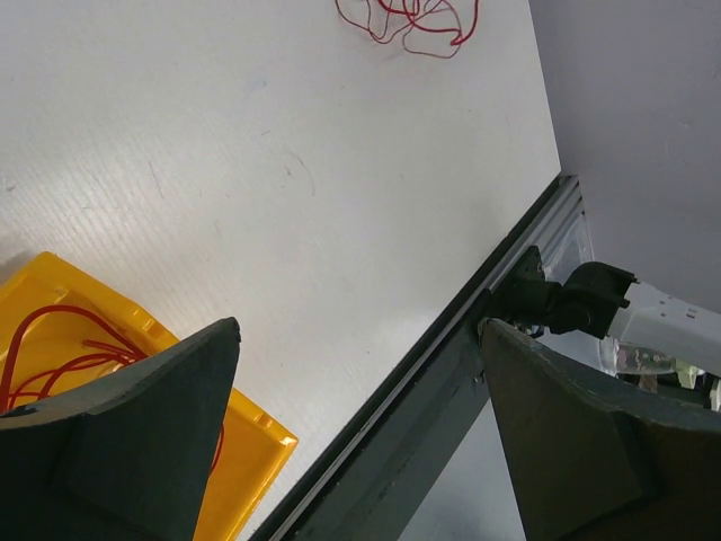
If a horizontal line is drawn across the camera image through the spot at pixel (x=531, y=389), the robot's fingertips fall above it.
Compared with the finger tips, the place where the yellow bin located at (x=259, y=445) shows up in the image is lower.
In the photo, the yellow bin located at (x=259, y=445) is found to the left of the gripper.
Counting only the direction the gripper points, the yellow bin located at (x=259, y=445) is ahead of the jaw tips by 1.2 cm.
